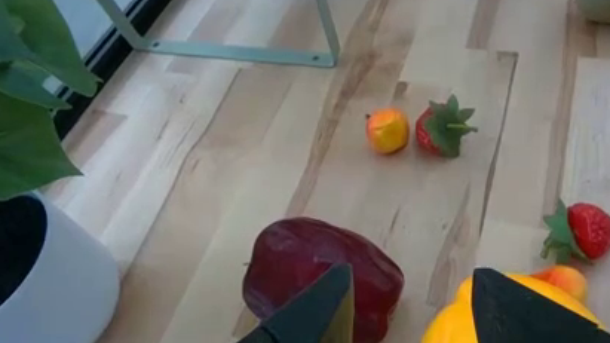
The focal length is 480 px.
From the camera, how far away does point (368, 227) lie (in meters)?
0.31

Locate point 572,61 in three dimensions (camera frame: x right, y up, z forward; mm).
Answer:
(201, 83, 344)

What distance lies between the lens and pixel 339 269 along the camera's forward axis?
0.335ft

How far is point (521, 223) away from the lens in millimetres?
280

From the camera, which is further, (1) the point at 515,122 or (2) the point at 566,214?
(1) the point at 515,122

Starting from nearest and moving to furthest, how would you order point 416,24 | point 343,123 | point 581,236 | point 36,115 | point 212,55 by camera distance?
point 36,115
point 581,236
point 343,123
point 416,24
point 212,55

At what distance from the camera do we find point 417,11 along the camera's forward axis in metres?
0.42

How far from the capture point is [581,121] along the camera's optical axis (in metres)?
0.31

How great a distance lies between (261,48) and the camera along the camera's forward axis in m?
0.45

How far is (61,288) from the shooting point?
272 millimetres

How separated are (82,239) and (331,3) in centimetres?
30.1

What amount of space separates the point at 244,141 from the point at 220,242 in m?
0.09

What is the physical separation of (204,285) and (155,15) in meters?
0.32

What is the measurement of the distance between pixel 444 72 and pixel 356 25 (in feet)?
0.33

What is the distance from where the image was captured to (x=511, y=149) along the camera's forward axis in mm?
314

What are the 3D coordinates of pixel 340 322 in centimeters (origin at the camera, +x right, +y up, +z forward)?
(0.6, -2.7, 8.3)

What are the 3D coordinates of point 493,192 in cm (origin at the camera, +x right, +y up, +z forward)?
(12.2, -1.3, 29.8)

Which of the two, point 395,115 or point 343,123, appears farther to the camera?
point 343,123

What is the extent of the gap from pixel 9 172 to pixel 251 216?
162 millimetres

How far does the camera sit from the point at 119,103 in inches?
17.93

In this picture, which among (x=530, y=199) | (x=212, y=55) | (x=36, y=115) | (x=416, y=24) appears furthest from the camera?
(x=212, y=55)

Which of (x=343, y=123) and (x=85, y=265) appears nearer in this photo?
(x=85, y=265)

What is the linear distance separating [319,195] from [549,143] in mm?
161
